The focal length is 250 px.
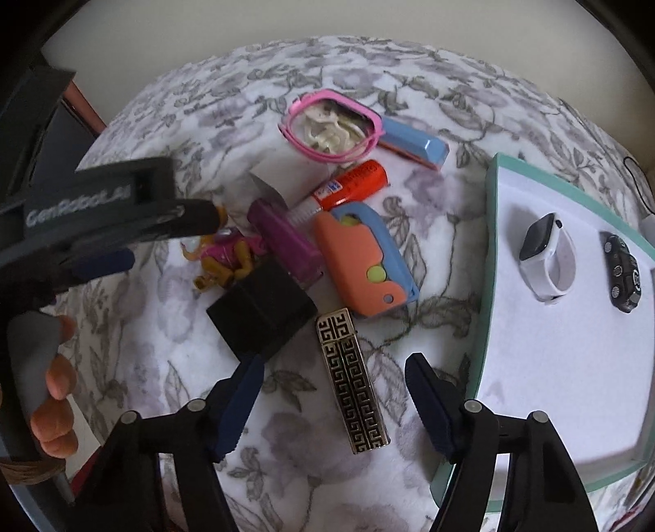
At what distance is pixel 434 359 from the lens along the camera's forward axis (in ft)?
0.444

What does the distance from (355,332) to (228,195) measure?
0.504ft

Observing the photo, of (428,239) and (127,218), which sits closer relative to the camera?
(127,218)

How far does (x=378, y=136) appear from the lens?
0.142 meters

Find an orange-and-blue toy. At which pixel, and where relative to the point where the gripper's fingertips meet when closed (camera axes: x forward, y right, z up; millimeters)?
[360,262], offset (7, 15, 51)

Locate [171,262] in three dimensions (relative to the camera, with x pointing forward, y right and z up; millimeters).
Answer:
(181, -135, 21)

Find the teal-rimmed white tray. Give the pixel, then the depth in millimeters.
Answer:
(491, 246), 126 millimeters

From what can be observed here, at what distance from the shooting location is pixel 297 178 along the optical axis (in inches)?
6.13

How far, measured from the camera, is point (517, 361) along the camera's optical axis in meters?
0.122

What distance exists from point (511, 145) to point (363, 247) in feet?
0.618

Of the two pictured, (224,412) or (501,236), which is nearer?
(224,412)

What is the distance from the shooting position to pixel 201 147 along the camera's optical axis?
0.220 meters

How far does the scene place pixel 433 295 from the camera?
0.145 metres

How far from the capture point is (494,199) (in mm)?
127

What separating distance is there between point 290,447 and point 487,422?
11.7cm

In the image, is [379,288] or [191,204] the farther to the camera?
[379,288]

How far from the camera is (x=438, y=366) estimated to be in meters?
0.134

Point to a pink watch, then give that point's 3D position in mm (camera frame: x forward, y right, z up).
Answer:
[332,127], at (155, 0, 116)

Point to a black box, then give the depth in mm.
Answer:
(262, 311), 129 mm

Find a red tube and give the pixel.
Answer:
(352, 184)

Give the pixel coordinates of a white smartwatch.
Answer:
(549, 258)

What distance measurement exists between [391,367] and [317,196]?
0.115 m

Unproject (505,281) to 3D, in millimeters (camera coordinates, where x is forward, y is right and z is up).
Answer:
(137, 114, 4)
